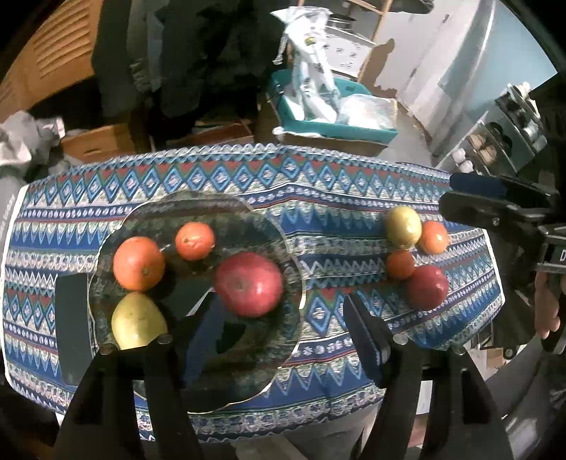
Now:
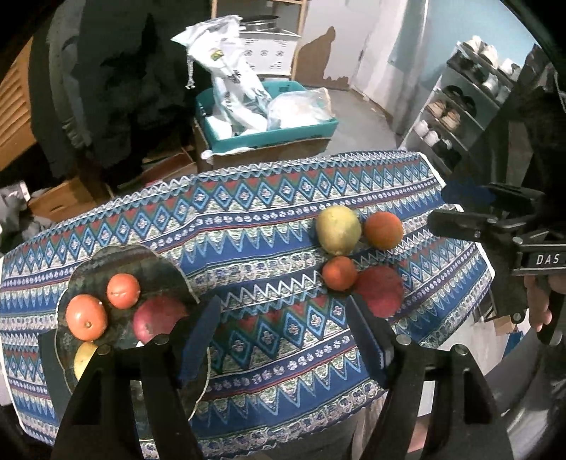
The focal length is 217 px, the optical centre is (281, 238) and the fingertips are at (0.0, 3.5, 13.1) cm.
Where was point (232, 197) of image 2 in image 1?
[317, 175]
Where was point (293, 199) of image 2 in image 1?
[365, 192]
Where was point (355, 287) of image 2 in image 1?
[409, 280]
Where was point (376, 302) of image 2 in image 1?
[426, 296]
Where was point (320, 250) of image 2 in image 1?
[384, 241]
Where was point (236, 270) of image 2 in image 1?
[321, 242]
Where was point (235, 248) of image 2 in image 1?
[320, 222]
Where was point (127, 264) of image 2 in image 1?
[197, 215]
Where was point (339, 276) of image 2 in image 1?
[402, 267]
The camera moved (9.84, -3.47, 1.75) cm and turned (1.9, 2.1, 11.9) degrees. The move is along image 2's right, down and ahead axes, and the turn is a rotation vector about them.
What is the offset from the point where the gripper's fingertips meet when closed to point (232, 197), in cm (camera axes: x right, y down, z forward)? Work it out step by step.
Same point in image 1: (317, 175)
Lens distortion: small
Corrected for the turn = (317, 175) rotated by (-1.9, -2.1, -11.9) degrees = (296, 178)
Disparity in x = 296 − 232 = 64 px
Pixels from centre = 296 − 281 = 15 px
Depth = (focal length × move right − pixels from centre × move ahead) ÷ disparity = (217 × 9.84 − 15 × 1.75) ÷ 64 = (2135.28 − 26.25) ÷ 64 = 2109.03 ÷ 64 = 33.0 cm
Right of the camera ≈ -7.6 cm
Down from the camera ≈ -6.4 cm
From the fingertips = (right, down, depth) − fingertips = (-7.6, -6.4, 33.0) − (0.0, 3.5, 13.1) = (-7.6, -9.9, 19.9) cm
Between the fingers? no
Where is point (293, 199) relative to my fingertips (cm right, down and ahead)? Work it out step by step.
Same point in image 1: (365, 192)
Lens distortion: too large to triangulate
Depth by eye ≈ 35.3 cm
Right of the camera = (x − centre x) × depth ÷ focal length = (293 − 281) × 35.3 ÷ 217 = 2.0 cm
Down from the camera = (y − centre y) × depth ÷ focal length = (199 − 238) × 35.3 ÷ 217 = -6.3 cm
From the fingertips = (right, down, depth) − fingertips = (2.0, -6.3, 35.3) − (0.0, 3.5, 13.1) = (2.0, -9.8, 22.2) cm
Between the fingers? no
